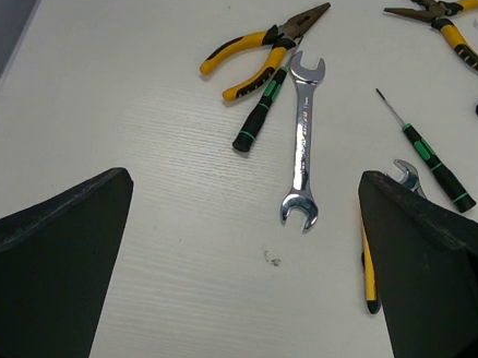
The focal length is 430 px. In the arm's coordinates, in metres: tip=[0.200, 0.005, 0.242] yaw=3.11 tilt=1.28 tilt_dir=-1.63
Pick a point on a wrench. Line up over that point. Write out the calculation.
Wrench: at (300, 197)
Spot straight below the gripper: (225, 255)
Error right in the picture ≈ 0.066 m
Error up in the picture ≈ 0.052 m
Picture right, in the arm's axes = (cos(yaw), sin(yaw)) = (cos(3.11), sin(3.11)) = (-1.000, 0.032)
Picture up, in the arm's axes = (-sin(yaw), cos(yaw)) = (-0.032, -1.000)
Move = error right × picture right + error up × picture up = 0.066 × (-1.000, 0.032) + 0.052 × (-0.032, -1.000) = (-0.068, -0.050) m
Target = tip + move = (0.200, 0.005) + (-0.068, -0.050) = (0.132, -0.045) m
Length of the move = √((-0.068)² + (-0.050)²) = 0.084 m
Already lined up (within 0.02 m)? 0.084 ≥ 0.02, so no
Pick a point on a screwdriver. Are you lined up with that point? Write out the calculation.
Screwdriver: at (455, 191)
Spot straight below the gripper: (225, 255)
Error right in the picture ≈ 0.210 m
Error up in the picture ≈ 0.058 m
Picture right, in the arm's axes = (cos(yaw), sin(yaw)) = (cos(3.11), sin(3.11)) = (-1.000, 0.032)
Picture up, in the arm's axes = (-sin(yaw), cos(yaw)) = (-0.032, -1.000)
Move = error right × picture right + error up × picture up = 0.210 × (-1.000, 0.032) + 0.058 × (-0.032, -1.000) = (-0.212, -0.051) m
Target = tip + move = (0.200, 0.005) + (-0.212, -0.051) = (-0.012, -0.046) m
Length of the move = √((-0.212)² + (-0.051)²) = 0.218 m
Lined up (within 0.02 m)? 0.218 ≥ 0.02, so no
